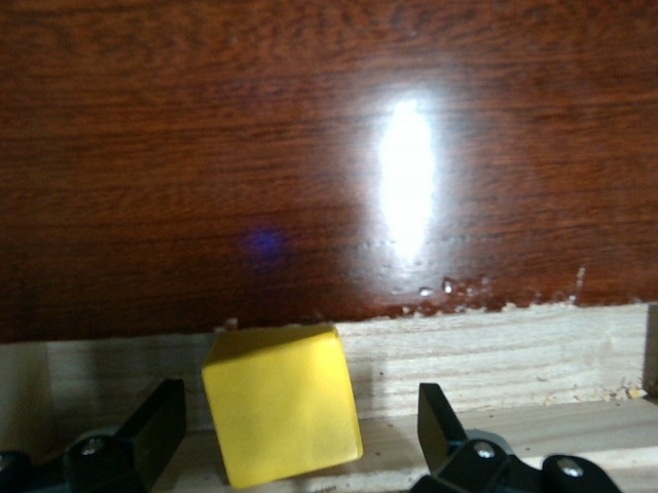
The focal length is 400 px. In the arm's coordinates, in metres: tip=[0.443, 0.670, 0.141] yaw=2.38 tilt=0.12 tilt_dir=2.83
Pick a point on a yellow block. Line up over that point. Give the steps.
Yellow block: at (283, 406)
Going straight down, the gripper lands at: (305, 392)
Offset right in the picture ~ -0.009 m
Offset up in the picture ~ 0.005 m, ignoring height (the point only appears below the landing spot because of the viewpoint)
Picture right, in the arm's axes = (cos(yaw), sin(yaw)) = (cos(2.38), sin(2.38)) = (-0.724, 0.690)
Picture up, in the arm's axes = (-sin(yaw), cos(yaw)) = (-0.690, -0.724)
Move = offset right * picture right + offset up * picture up = -0.009 * (-0.724, 0.690) + 0.005 * (-0.690, -0.724) = (0.003, -0.010) m
New position = tip + move = (0.443, 0.670) + (0.003, -0.010) = (0.446, 0.660) m
Distance to move = sqrt(0.003**2 + (-0.010)**2) = 0.010 m
Lined up already (within 0.02 m)? 0.010 < 0.02, so yes
